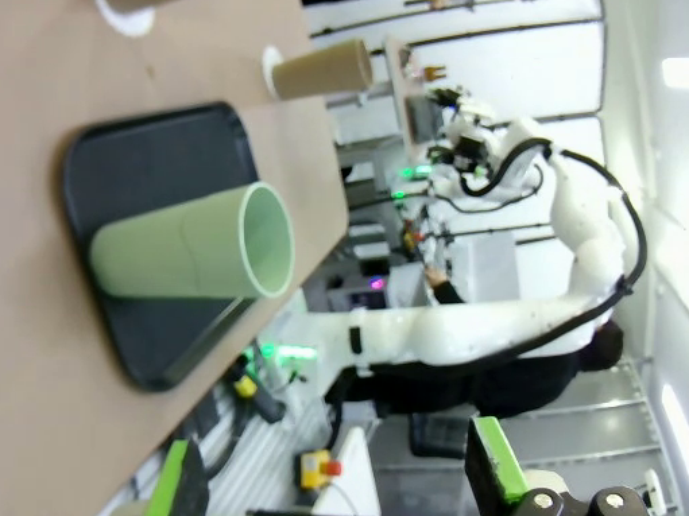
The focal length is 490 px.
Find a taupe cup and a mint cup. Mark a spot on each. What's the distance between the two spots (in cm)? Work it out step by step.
Taupe cup: at (339, 69), depth: about 71.1 cm
Mint cup: at (219, 245), depth: about 33.2 cm
Difference across the image: about 30.5 cm
Depth difference = 71.1 - 33.2 = 37.9 cm
Total distance = sqrt(difference across the image^2 + depth difference^2) = sqrt(30.5^2 + 37.9^2) = 48.6 cm
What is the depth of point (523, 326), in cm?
81.5
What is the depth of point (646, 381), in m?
3.368
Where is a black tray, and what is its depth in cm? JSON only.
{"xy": [128, 167], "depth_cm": 45.3}
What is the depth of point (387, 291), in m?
3.026
